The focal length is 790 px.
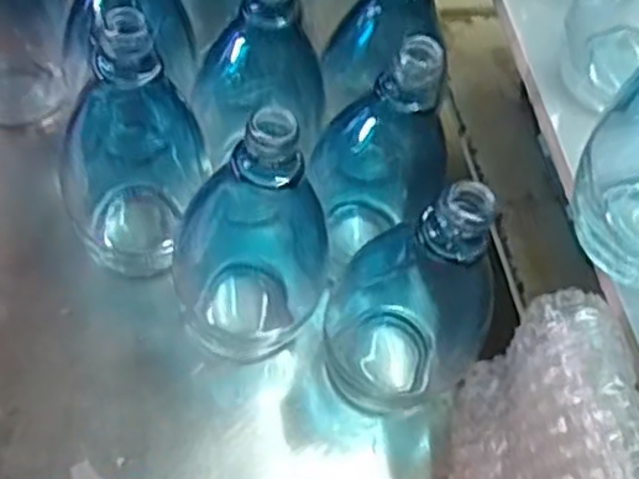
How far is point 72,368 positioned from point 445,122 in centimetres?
24.7

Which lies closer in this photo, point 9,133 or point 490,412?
point 490,412

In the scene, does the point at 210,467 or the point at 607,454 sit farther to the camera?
the point at 210,467

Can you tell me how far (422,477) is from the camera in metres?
0.390

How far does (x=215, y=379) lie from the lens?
400mm

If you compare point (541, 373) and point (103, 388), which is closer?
point (541, 373)

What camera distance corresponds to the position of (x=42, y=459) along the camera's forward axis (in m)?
0.367

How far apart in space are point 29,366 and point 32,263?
0.063m

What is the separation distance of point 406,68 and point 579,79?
0.088 meters

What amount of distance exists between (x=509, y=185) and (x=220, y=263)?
163 millimetres

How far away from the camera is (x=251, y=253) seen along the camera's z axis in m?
0.429

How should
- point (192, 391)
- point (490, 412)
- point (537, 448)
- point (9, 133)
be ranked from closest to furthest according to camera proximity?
point (537, 448) < point (490, 412) < point (192, 391) < point (9, 133)

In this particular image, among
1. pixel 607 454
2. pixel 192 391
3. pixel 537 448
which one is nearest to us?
pixel 607 454

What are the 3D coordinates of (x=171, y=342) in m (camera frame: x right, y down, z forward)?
(-0.078, 0.055, 0.411)

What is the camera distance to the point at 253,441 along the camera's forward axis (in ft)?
1.262

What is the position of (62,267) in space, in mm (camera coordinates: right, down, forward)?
(-140, 16, 427)

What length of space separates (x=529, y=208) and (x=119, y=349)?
0.231 metres

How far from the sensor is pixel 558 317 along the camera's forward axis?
0.298 meters

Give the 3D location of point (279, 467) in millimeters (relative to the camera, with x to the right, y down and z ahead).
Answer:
(-19, 112, 379)

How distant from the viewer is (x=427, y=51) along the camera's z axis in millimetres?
351

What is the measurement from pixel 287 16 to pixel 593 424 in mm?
227

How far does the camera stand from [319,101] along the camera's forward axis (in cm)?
48.5

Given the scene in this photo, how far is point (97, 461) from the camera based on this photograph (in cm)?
37.0
